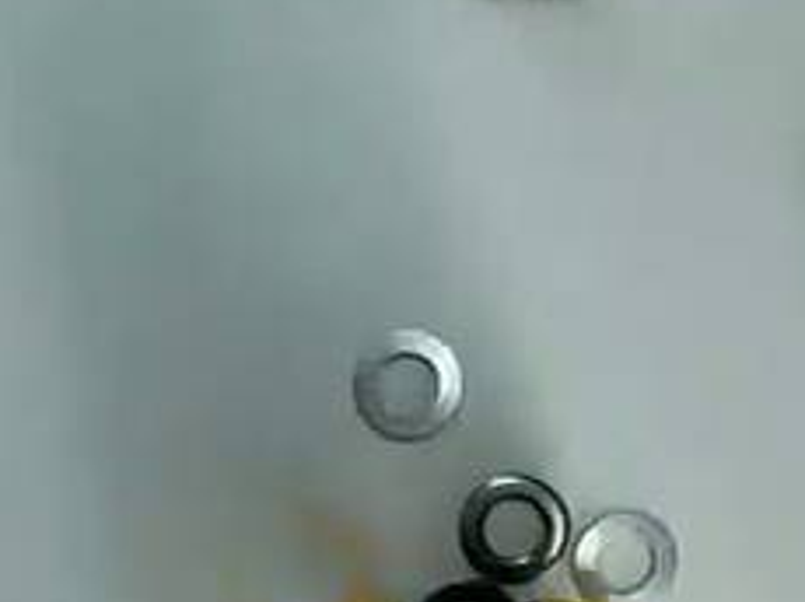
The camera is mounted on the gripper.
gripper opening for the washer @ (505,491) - 2 cm
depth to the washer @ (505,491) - 13 cm
